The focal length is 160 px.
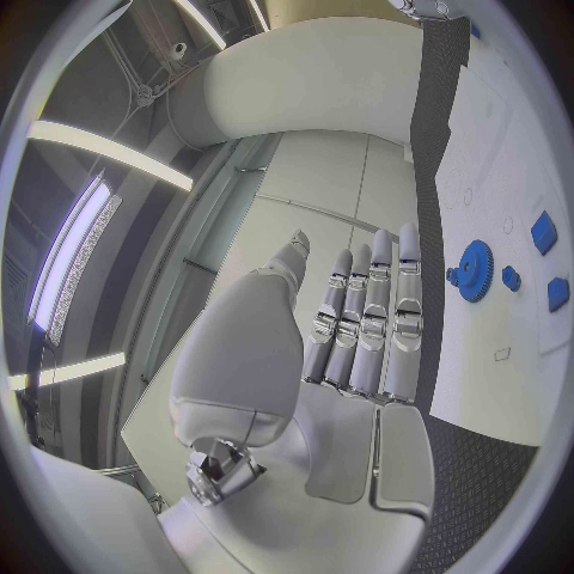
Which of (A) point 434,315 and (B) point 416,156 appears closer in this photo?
(A) point 434,315

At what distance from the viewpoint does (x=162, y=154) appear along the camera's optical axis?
1.232 meters

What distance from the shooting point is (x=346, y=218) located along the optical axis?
1080mm

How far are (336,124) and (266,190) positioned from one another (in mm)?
793

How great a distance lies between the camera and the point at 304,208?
1176 mm

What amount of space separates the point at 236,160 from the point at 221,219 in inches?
30.40

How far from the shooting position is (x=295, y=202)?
1.203 metres

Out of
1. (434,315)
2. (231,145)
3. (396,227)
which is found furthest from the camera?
(231,145)

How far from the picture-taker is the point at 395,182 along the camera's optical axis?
3.397ft

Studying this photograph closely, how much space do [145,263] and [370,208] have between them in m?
2.014

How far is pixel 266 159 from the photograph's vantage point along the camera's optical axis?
72.23 inches

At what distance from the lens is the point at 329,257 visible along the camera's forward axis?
3.460 feet

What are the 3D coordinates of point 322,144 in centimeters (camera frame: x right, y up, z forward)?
(30.2, 108.0, 128.2)

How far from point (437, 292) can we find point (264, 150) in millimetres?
2338

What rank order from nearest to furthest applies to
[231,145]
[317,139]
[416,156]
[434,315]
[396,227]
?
1. [434,315]
2. [416,156]
3. [396,227]
4. [317,139]
5. [231,145]

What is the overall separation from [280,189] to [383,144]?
3.363 feet

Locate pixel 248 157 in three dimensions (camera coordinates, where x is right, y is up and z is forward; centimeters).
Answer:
(-57.8, 145.9, 194.7)

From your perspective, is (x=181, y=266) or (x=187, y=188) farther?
(x=181, y=266)

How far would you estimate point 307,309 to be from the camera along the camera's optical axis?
1018 mm

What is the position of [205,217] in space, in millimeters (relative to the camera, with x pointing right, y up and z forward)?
(-1001, 678, 1710)

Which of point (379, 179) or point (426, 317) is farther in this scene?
point (379, 179)

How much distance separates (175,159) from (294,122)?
1.384 meters

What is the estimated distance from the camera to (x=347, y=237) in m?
1.056
